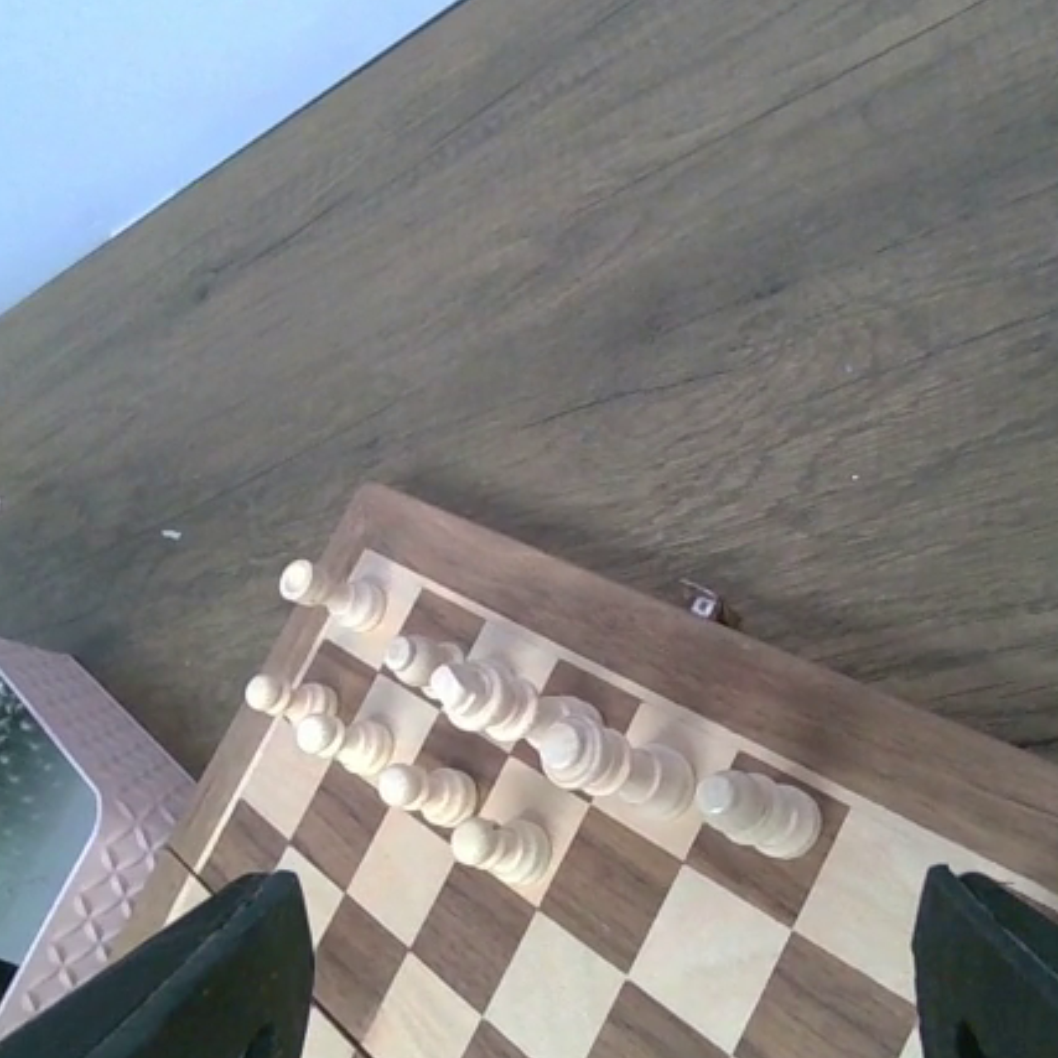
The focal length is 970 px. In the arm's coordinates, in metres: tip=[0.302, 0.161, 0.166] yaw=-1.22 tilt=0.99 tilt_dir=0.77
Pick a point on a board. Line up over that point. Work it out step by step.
Board: at (685, 1007)
Spot straight below the gripper: (971, 989)
Gap right in the picture ~ -0.058 m
Gap up in the picture ~ -0.003 m
Picture right, in the arm's axes = (cos(yaw), sin(yaw)) = (cos(-1.22), sin(-1.22)) = (0.344, -0.939)
Picture up, in the arm's axes = (-sin(yaw), cos(yaw)) = (0.939, 0.344)
Move = gap right * picture right + gap up * picture up = -0.058 * (0.344, -0.939) + (-0.003) * (0.939, 0.344) = (-0.023, 0.053) m
New position = tip + move = (0.302, 0.161) + (-0.023, 0.053) = (0.279, 0.214) m
Distance to move = sqrt((-0.023)**2 + 0.053**2) = 0.058 m
Already lined up (within 0.02 m)? 0.058 >= 0.02, so no
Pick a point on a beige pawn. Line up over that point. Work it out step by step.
Beige pawn: at (514, 851)
Spot straight below the gripper: (971, 989)
Gap right in the picture ~ -0.097 m
Gap up in the picture ~ 0.032 m
Picture right, in the arm's axes = (cos(yaw), sin(yaw)) = (cos(-1.22), sin(-1.22)) = (0.344, -0.939)
Picture up, in the arm's axes = (-sin(yaw), cos(yaw)) = (0.939, 0.344)
Move = gap right * picture right + gap up * picture up = -0.097 * (0.344, -0.939) + 0.032 * (0.939, 0.344) = (-0.003, 0.102) m
New position = tip + move = (0.302, 0.161) + (-0.003, 0.102) = (0.299, 0.263) m
Distance to move = sqrt((-0.003)**2 + 0.102**2) = 0.102 m
Already lined up (within 0.02 m)? 0.102 >= 0.02, so no
